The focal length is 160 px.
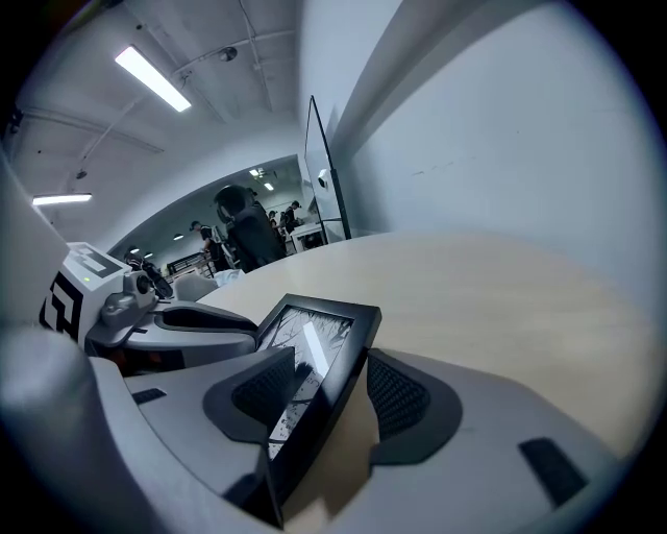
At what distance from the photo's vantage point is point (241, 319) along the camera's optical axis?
14.2cm

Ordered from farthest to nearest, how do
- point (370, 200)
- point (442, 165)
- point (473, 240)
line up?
point (370, 200), point (442, 165), point (473, 240)

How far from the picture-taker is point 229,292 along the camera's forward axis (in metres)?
0.467

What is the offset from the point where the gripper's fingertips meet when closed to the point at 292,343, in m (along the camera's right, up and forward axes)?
(-0.026, -0.008, 0.013)

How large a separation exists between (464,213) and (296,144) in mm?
2853

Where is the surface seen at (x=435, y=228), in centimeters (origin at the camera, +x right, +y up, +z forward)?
(46.2, 18.4, 61.4)

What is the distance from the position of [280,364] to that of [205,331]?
69 mm

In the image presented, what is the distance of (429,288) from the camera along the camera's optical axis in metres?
0.219

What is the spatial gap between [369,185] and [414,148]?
1.794 feet

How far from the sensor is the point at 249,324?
0.144m

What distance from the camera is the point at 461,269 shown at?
233mm

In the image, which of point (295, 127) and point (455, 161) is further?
point (295, 127)

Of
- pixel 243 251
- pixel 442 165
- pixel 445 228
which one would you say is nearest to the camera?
pixel 442 165

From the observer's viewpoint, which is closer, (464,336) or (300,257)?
(464,336)

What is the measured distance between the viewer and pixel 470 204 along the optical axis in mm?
400

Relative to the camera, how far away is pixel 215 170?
210.8 centimetres

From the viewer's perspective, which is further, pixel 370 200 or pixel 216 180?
pixel 216 180

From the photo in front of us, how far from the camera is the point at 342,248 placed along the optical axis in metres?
0.604

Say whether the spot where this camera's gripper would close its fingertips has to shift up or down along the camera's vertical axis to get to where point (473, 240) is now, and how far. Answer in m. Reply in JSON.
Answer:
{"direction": "up", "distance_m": 0.132}

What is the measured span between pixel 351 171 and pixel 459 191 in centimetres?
106.2

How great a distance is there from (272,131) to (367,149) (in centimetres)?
230.4

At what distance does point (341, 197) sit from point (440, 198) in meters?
0.574

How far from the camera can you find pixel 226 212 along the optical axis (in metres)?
0.703

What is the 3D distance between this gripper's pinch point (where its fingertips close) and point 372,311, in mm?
44

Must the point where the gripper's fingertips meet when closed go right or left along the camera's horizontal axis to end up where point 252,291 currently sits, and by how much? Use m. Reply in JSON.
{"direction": "left", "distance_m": 0.222}

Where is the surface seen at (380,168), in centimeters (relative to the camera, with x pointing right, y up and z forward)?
(30.1, 62.4, 83.9)

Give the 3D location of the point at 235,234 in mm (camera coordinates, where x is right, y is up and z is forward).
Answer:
(-544, 201, 786)
